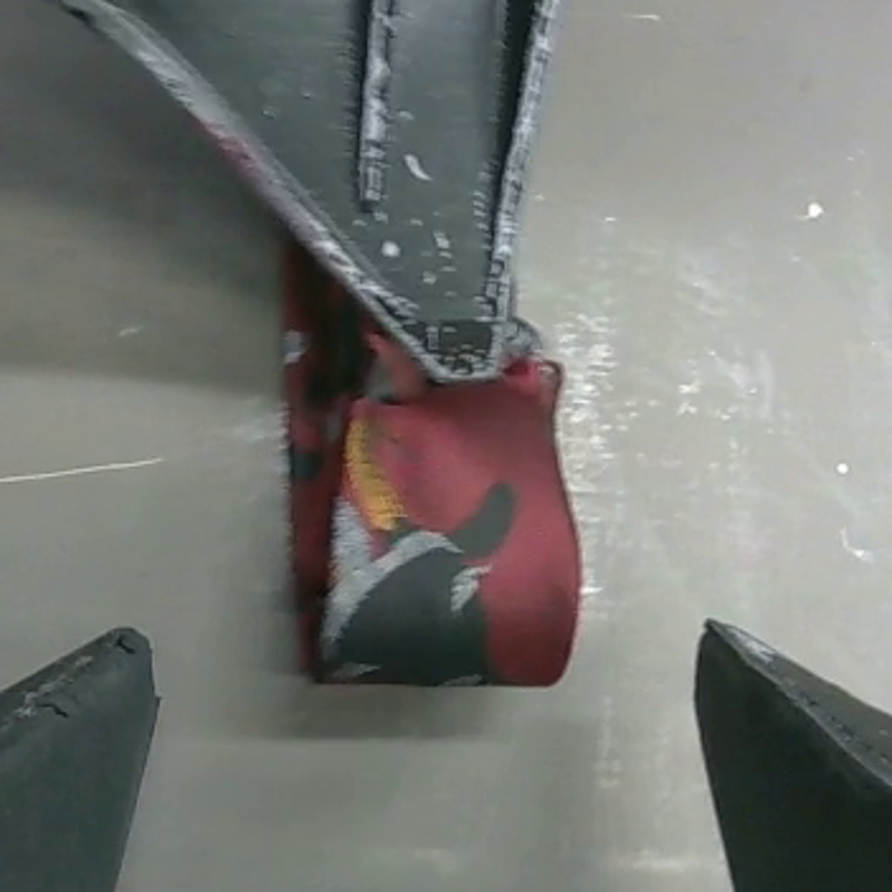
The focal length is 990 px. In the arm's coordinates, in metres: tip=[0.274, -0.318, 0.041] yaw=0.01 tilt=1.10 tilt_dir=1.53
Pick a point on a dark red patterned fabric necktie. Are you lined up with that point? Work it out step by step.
Dark red patterned fabric necktie: pixel (437, 548)
Where the gripper would land if lowered vertically: (416, 657)
Offset right in the picture ≈ 0.003 m
Offset up in the picture ≈ 0.017 m
Picture right, in the arm's axes = (cos(yaw), sin(yaw)) = (cos(0.01), sin(0.01)) = (1.000, 0.010)
Picture up, in the arm's axes = (-sin(yaw), cos(yaw)) = (-0.010, 1.000)
Move = offset right × picture right + offset up × picture up = 0.003 × (1.000, 0.010) + 0.017 × (-0.010, 1.000) = (0.003, 0.017) m
Target = tip + move = (0.274, -0.318) + (0.003, 0.017) = (0.277, -0.301) m
Distance to move = √(0.003² + 0.017²) = 0.017 m
Lined up (within 0.02 m)? 0.017 < 0.02, so yes
